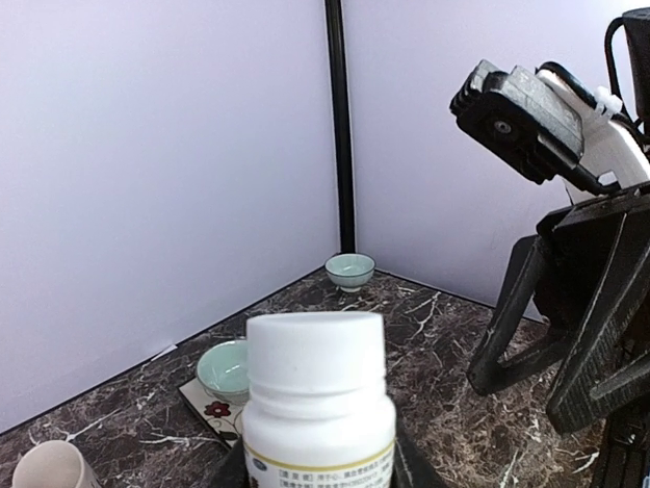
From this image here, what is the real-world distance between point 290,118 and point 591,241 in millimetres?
732

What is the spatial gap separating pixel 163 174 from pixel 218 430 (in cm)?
43.6

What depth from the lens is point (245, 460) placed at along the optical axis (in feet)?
0.22

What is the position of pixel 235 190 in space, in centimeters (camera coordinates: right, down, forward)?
(-18.2, -10.8, 70.9)

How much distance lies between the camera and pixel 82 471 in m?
0.23

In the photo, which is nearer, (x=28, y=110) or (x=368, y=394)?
(x=368, y=394)

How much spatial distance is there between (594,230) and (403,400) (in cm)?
43.7

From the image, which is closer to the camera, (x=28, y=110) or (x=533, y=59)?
(x=28, y=110)

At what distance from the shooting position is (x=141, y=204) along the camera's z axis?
0.57 m

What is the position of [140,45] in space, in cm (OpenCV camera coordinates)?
(-31.2, -34.1, 48.9)

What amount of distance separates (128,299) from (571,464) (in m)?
0.75

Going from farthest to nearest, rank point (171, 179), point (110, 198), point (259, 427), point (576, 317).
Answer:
1. point (171, 179)
2. point (110, 198)
3. point (576, 317)
4. point (259, 427)

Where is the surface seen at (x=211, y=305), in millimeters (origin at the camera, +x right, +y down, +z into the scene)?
(-238, 129, 718)

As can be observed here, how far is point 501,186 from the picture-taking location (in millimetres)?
661

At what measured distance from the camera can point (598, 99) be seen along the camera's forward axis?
0.351 ft

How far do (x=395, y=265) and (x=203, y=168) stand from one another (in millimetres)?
542

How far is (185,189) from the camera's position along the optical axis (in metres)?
0.63

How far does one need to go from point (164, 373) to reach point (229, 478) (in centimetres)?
58.9

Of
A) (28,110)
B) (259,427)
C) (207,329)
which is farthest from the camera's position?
(207,329)

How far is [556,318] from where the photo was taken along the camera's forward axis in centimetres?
15.5

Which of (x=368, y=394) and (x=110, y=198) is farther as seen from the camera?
(x=110, y=198)

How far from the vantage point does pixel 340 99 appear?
84.6 cm

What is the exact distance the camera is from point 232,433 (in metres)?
0.43
